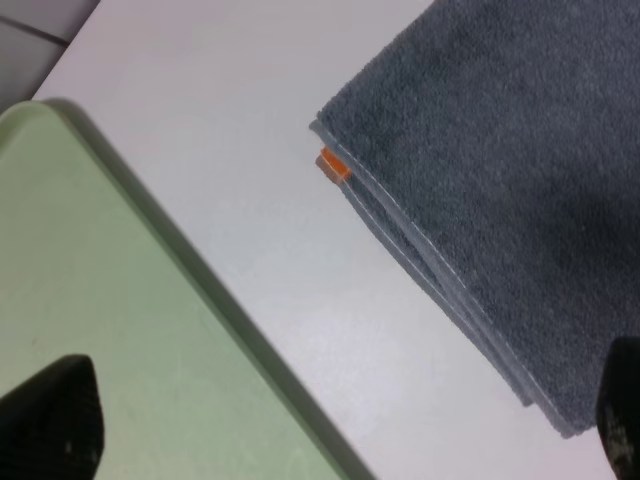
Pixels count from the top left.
So how far away from us is pixel [295, 16] in this picture, in metres? Reply in plain English.
It's about 0.311 meters away.

So how far away from us is pixel [394, 359] in this picture, in metres? Reply in plain English.
It's about 0.295 meters away.

So how far away from us is pixel [46, 328] in this picture, in metres? Reply in plain English.
It's about 0.368 meters away.

So how far away from us is pixel [142, 333] in this picture, in metres? Reply in plain English.
It's about 0.343 meters away.

So how far away from us is pixel [208, 78] in this picture, in metres? Reply in plain English.
It's about 0.330 meters away.

So how far away from us is pixel [598, 203] in this picture, in metres? Reply in plain English.
It's about 0.251 meters away.

